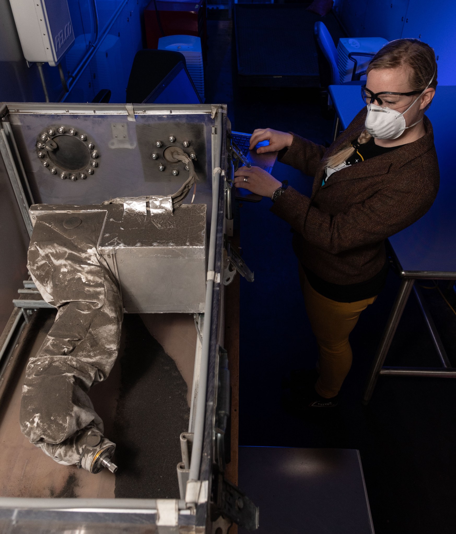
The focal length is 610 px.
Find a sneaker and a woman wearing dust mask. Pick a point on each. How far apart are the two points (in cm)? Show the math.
Sneaker: pixel (323, 401), depth ≈ 238.1 cm
Woman wearing dust mask: pixel (355, 202), depth ≈ 171.0 cm
Difference in the image plane ≈ 70.7 cm
Depth difference = 238.1 - 171.0 = 67.1 cm
Straight-line distance = √(difference in the image plane² + depth difference²) = √(70.7² + 67.1²) = 97.5 cm
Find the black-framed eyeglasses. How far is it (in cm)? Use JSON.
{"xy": [387, 97], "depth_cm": 159.5}
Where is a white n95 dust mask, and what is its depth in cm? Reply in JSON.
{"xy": [388, 119], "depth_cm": 159.7}
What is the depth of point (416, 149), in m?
1.60
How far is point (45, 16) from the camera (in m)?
2.11
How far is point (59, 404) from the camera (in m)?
1.41
